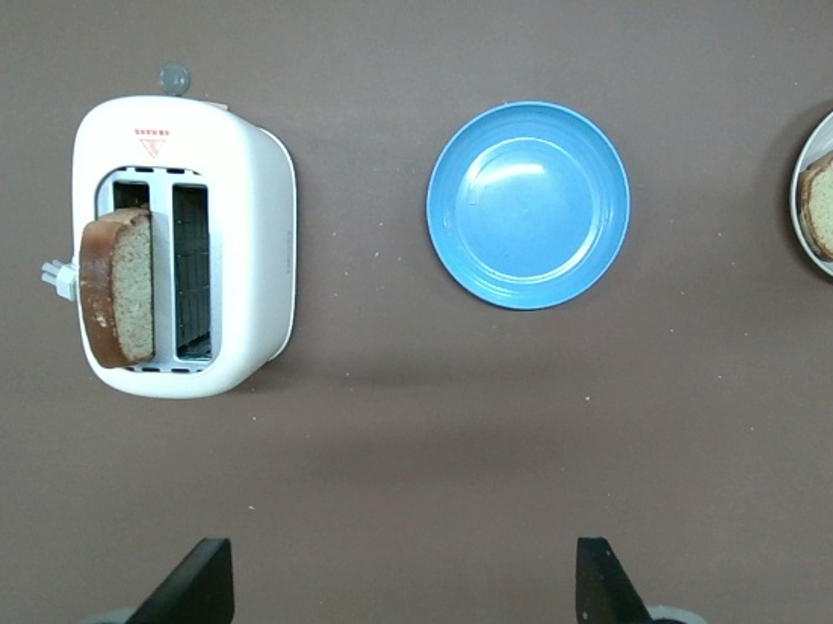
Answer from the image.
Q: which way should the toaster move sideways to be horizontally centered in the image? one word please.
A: Right.
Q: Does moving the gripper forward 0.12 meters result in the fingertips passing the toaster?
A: No.
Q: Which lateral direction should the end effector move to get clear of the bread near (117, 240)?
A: Right.
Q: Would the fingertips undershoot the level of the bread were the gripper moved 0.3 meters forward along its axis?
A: No.
